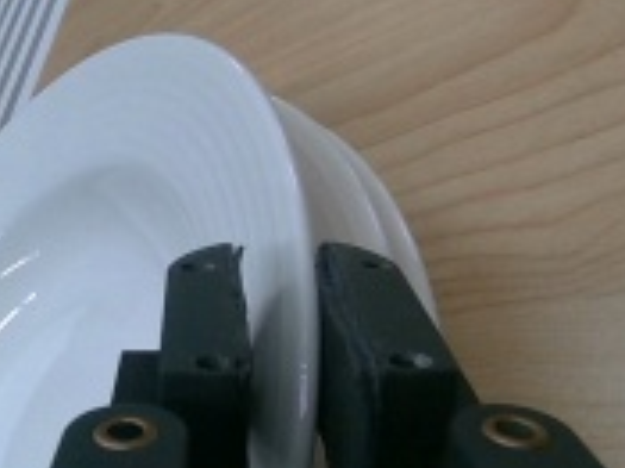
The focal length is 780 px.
Looking through the camera, the spot at (619, 376) is about 14.3 cm away.
Measured from the camera, the closer of the spot at (212, 66) and the spot at (291, 230) is the spot at (291, 230).
The spot at (98, 455) sits 6.4 cm from the camera.
